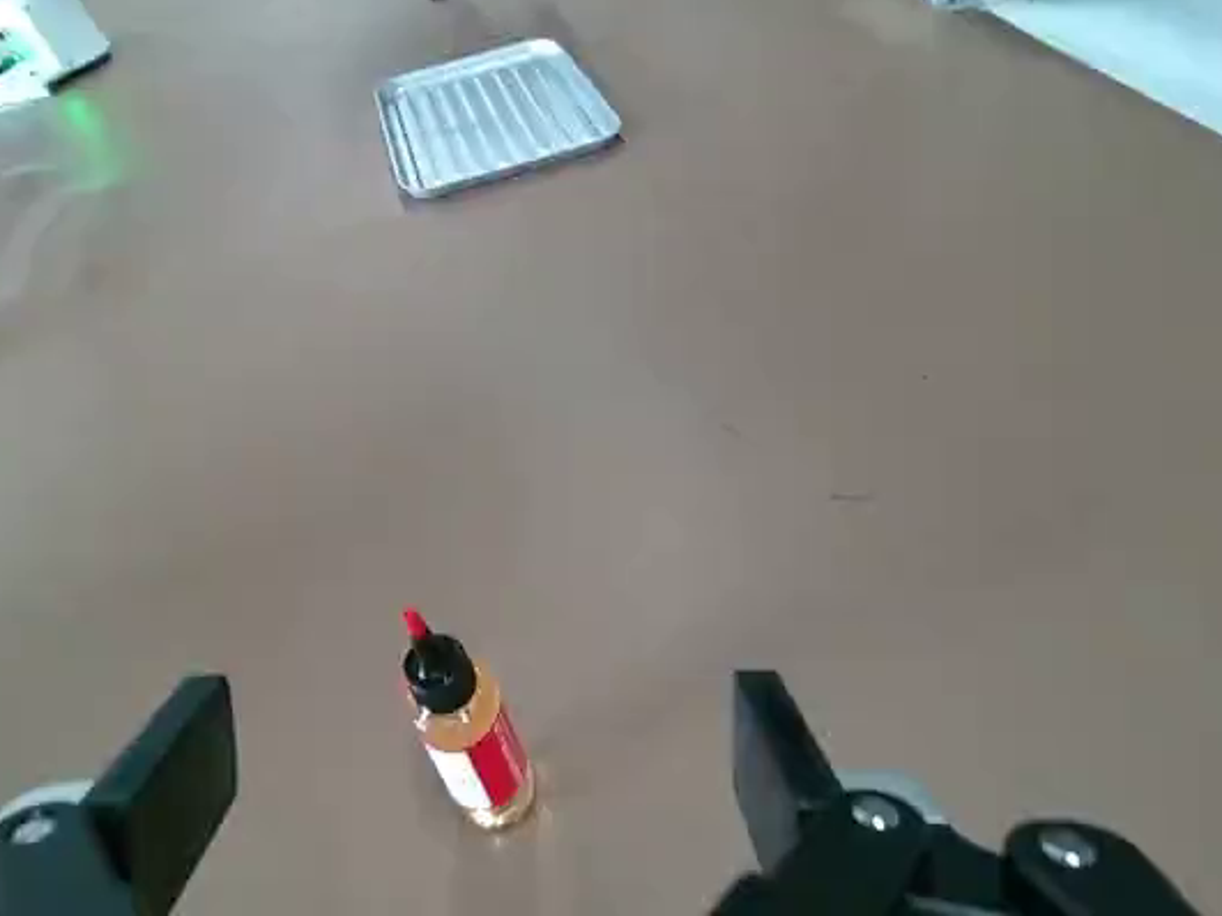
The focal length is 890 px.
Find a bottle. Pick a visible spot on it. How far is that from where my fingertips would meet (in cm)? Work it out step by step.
Where the fingertips would meet: at (490, 680), depth: about 15.6 cm
Bottle: at (463, 721), depth: about 30.5 cm
Ahead = object depth - fingertip depth = 30.5 - 15.6 = 14.9 cm
Right of the fingertips: about -1.7 cm
Down from the fingertips: about 6.7 cm
Distance = sqrt(ahead^2 + right^2 + down^2) = sqrt(14.9^2 + (-1.7)^2 + 6.7^2) = 16.4 cm
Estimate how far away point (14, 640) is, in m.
0.473
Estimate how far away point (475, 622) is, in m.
0.432
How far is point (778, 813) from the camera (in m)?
0.109
